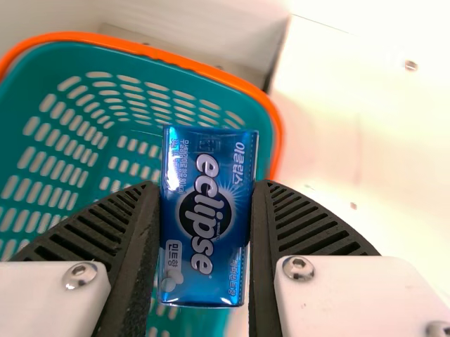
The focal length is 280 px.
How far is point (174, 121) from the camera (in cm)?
39.9
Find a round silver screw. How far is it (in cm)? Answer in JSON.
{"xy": [80, 274], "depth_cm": 6.6}
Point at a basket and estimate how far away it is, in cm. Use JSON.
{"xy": [88, 100], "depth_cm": 34.8}
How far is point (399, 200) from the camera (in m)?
0.33
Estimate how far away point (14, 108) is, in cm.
25.7
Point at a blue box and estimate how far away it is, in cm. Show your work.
Position in the image: (208, 163)
Endpoints: (199, 305), (211, 128)
Size in the image = √((211 − 199)² + (305 − 128)²) = 177 px
Real size ≈ 7.4 cm
Depth = focal length × real size ÷ size in the image = 280 × 7.4 ÷ 177 = 11.7 cm
